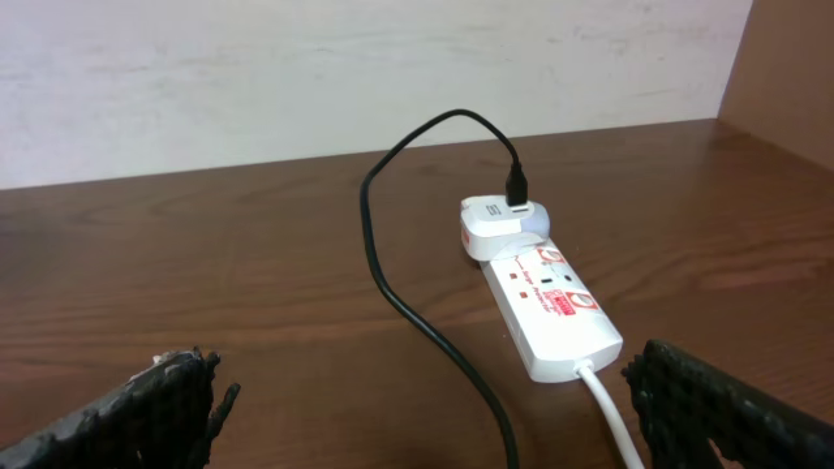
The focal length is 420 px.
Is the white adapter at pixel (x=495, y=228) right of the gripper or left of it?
right
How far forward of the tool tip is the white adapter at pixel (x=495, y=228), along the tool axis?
22.9 centimetres
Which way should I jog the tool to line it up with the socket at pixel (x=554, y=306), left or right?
right
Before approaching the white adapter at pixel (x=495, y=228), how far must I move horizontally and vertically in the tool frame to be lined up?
6.3 centimetres right, 6.3 centimetres down
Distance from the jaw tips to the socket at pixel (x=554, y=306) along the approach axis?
17.1 centimetres
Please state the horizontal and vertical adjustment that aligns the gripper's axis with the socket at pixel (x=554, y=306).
9.6 centimetres right, 9.5 centimetres down
